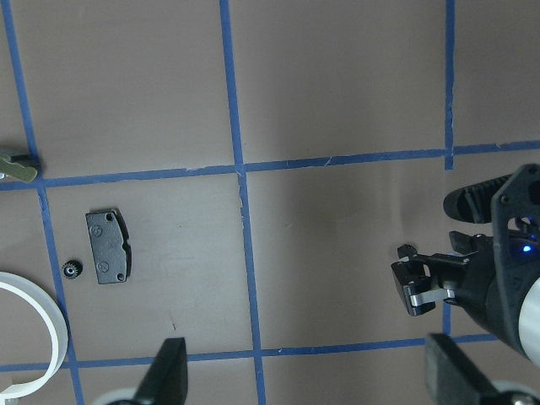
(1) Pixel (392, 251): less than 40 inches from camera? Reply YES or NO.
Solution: YES
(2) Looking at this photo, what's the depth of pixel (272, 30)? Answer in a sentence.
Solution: Along the camera's viewing axis, pixel (272, 30) is 17 inches out.
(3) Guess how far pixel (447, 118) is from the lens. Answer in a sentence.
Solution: Pixel (447, 118) has a depth from the camera of 18 inches.
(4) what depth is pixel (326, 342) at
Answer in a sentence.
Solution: From the lens, pixel (326, 342) is about 20 inches away.
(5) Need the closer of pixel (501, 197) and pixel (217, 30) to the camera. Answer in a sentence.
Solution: The nearer to the camera, of pixel (501, 197) and pixel (217, 30), is pixel (501, 197).
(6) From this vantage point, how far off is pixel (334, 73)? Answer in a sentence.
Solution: The distance between the lens and pixel (334, 73) is 17 inches.
